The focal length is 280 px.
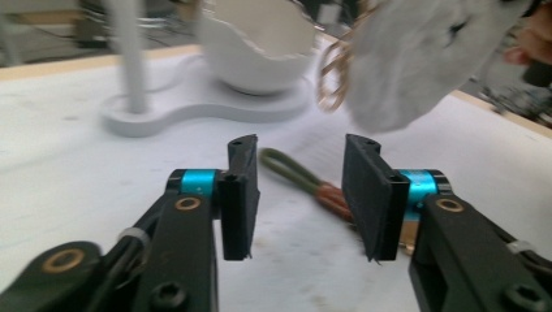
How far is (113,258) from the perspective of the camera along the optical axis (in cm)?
6.3

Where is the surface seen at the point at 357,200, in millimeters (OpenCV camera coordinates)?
(31, 17, 108)

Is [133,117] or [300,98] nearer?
[133,117]

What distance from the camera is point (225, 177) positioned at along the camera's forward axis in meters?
0.08

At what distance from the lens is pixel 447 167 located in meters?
0.31

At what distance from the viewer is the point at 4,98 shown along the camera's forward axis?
0.848 feet

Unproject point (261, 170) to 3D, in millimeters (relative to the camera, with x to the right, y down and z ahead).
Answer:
(-13, 13, 247)

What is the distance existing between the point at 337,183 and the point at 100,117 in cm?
22.8

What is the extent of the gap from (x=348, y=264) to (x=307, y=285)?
0.04m

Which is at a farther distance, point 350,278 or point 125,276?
point 350,278

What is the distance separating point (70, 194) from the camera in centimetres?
19.2

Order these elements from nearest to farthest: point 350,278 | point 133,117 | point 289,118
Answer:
point 350,278
point 133,117
point 289,118

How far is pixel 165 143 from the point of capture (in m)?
0.25

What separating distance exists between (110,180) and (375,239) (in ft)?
0.64

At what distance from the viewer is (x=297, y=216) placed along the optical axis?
21.6 cm

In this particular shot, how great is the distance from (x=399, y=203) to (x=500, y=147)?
0.40 m

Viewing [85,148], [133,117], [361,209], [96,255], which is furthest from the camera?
[133,117]

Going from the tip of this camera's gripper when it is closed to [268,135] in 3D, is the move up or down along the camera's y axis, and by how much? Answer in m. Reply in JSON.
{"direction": "up", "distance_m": 0.028}

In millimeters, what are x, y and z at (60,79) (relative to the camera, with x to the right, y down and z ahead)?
(-230, -81, 299)

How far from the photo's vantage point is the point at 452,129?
0.39 meters

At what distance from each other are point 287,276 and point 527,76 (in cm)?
27.1

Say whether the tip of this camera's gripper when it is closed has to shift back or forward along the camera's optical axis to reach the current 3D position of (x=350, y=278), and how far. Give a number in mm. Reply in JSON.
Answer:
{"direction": "forward", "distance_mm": 70}

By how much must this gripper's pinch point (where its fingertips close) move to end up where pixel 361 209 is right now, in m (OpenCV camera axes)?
(0.021, 0.012, -0.012)

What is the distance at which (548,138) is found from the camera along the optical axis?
43.3 cm

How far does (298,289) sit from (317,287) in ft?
0.04

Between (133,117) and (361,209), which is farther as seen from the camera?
(133,117)

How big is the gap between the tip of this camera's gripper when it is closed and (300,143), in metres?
0.18
